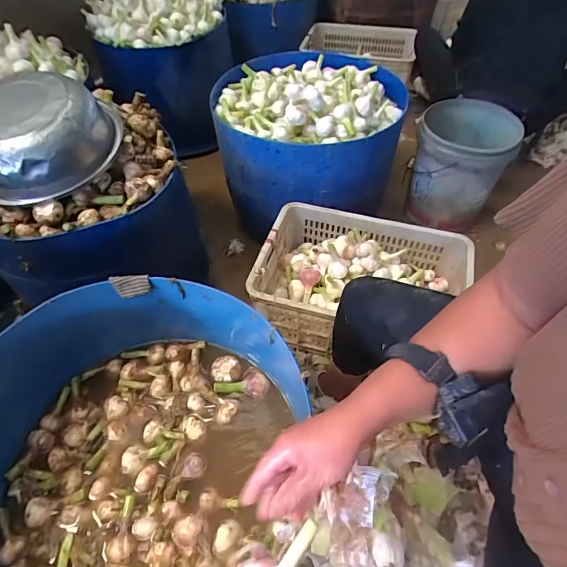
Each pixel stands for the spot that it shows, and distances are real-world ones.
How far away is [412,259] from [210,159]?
1.06 meters

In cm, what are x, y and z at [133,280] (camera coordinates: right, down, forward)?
(-29.7, -0.7, 76.6)

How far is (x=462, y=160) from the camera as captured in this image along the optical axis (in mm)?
1196

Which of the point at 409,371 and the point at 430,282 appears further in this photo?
the point at 430,282

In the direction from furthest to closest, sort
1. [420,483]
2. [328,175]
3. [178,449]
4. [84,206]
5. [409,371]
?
[328,175] > [84,206] > [178,449] > [420,483] > [409,371]

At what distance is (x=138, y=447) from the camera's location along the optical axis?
786 mm

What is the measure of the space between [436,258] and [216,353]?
2.280ft

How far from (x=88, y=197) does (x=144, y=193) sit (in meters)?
0.12

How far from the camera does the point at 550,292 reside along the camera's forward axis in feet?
1.02

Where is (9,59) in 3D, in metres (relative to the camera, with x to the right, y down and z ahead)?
(-0.896, -0.733, 1.265)

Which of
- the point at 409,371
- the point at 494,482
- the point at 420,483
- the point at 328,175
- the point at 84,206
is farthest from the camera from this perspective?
the point at 328,175

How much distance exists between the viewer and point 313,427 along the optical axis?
1.182ft

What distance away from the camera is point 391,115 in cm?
119.6

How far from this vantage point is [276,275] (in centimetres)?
124.4

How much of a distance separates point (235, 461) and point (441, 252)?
2.571ft

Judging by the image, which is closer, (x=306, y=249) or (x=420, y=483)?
(x=420, y=483)

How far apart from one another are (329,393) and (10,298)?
44.00 inches

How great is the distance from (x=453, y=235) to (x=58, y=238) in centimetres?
100.1

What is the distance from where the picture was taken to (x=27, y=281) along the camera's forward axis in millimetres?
990

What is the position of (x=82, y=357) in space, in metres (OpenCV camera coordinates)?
(-0.458, 0.170, 0.882)

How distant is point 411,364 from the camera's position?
14.39 inches

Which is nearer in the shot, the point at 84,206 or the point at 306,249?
the point at 84,206

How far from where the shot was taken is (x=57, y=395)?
0.87m
